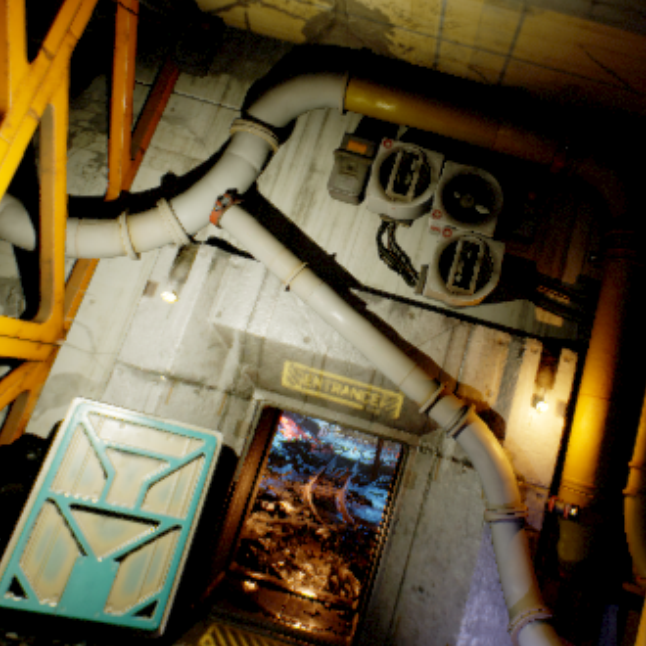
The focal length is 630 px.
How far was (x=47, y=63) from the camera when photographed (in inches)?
239

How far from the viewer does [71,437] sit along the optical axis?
7.03 metres

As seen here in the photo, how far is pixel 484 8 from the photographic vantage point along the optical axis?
624cm

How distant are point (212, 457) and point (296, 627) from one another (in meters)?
2.39

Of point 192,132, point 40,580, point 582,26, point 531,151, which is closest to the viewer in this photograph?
point 582,26

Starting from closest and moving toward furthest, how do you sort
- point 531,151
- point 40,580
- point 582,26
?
point 582,26 < point 40,580 < point 531,151

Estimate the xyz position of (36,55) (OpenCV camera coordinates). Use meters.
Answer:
(-2.62, -2.49, 5.92)

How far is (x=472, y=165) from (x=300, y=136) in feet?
7.70

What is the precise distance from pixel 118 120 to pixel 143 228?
1.40 metres

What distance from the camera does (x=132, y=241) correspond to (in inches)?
297

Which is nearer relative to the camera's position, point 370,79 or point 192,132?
point 370,79

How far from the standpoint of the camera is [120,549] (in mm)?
6918

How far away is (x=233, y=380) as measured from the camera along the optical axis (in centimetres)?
803

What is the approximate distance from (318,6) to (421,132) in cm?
207

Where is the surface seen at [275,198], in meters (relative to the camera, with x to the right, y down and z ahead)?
(-0.60, -1.65, 8.20)

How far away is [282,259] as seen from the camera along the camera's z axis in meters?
7.47

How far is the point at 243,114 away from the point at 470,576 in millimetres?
5967

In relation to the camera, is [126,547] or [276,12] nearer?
[126,547]

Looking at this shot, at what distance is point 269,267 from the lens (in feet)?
24.8

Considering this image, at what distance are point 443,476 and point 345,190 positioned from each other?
3.62 metres

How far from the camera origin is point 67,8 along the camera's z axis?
19.8 feet

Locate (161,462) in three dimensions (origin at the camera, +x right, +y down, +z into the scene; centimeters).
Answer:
(-167, 143, 729)

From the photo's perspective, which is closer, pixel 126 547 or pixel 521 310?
pixel 126 547
